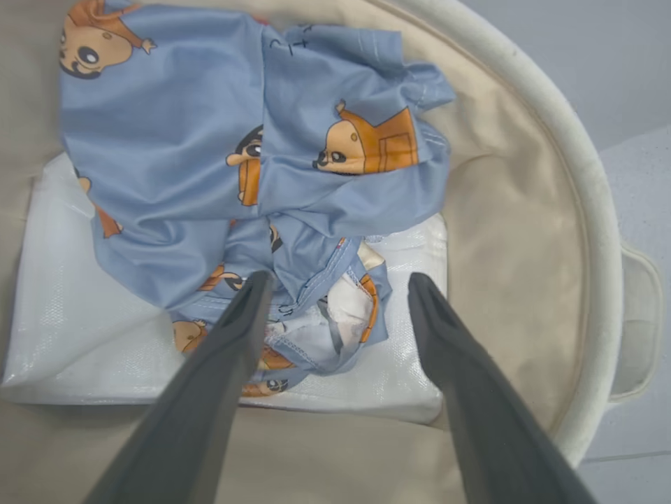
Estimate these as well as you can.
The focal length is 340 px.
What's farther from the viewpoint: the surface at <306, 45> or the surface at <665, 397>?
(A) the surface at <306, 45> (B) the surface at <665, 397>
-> B
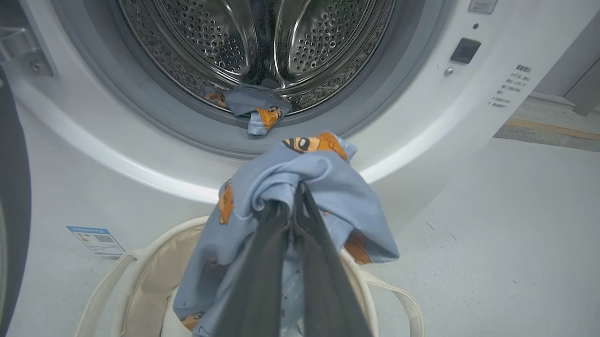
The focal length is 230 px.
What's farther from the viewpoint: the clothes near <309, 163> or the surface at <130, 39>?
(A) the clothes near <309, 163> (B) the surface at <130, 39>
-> B
